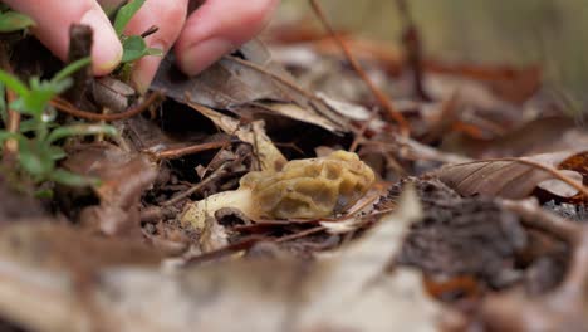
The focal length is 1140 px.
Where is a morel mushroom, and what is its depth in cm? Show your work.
Location: (293, 191)
Edges: (182, 216), (373, 174)
Size in the image = √((373 − 182)² + (216 − 174)²) = 196 px
Actual size ≈ 4.8 cm
Depth = focal length × actual size / size in the image = 1140 × 4.8 / 196 = 27.9 cm
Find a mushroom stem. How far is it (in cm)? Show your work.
Location: (217, 204)
Edges: (181, 216), (251, 198)
Size in the image = √((251 − 181)² + (216 − 198)²) = 72 px
Actual size ≈ 1.8 cm
Depth = focal length × actual size / size in the image = 1140 × 1.8 / 72 = 28.5 cm
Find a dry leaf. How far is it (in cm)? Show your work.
Location: (246, 86)
Edges: (158, 71), (344, 121)
Size in the image = √((344 − 158)² + (121 − 71)²) = 193 px
Actual size ≈ 5.5 cm
Depth = focal length × actual size / size in the image = 1140 × 5.5 / 193 = 32.5 cm
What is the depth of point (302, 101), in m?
0.333
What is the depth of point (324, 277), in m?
0.201
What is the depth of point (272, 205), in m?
0.279
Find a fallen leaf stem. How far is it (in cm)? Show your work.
Location: (104, 117)
Edges: (53, 106), (161, 98)
Size in the image = √((161 − 53)² + (106 − 98)²) = 108 px
Actual size ≈ 2.3 cm
Depth = focal length × actual size / size in the image = 1140 × 2.3 / 108 = 24.3 cm
